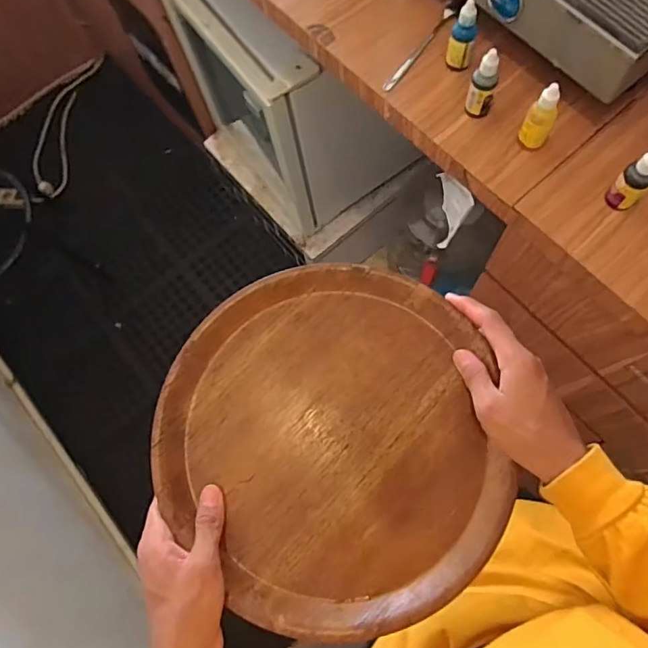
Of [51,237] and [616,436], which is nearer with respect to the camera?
[616,436]

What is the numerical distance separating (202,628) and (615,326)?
1.676 ft

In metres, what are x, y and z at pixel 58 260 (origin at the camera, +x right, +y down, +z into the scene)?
(-0.838, -0.200, 1.620)

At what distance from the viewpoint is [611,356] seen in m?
0.606

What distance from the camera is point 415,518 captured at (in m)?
0.402

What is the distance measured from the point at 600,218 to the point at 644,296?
0.099 metres

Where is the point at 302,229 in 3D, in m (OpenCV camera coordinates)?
(-0.055, -0.244, 1.305)

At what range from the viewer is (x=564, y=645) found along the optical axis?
307 millimetres

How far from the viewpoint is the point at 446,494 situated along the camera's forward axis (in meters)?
0.404

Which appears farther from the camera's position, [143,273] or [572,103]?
[143,273]

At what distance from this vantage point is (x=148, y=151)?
5.874 ft

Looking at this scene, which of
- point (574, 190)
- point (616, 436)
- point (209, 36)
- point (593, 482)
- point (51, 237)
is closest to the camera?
point (593, 482)

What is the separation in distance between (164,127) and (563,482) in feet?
5.990

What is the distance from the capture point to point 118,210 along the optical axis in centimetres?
172.0

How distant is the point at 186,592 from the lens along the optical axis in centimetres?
35.3

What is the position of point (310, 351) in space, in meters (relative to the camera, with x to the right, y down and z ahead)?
(-0.012, 0.025, 0.444)

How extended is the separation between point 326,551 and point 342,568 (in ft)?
0.058

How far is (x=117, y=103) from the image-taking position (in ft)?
6.021

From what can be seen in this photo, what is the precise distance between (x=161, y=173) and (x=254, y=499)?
158.9 centimetres

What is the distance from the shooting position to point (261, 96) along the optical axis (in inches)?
34.40

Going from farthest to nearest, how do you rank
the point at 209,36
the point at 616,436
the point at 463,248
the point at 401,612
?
the point at 463,248 → the point at 209,36 → the point at 616,436 → the point at 401,612

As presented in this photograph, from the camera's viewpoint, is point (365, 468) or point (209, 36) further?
point (209, 36)

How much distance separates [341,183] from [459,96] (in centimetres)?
68.0
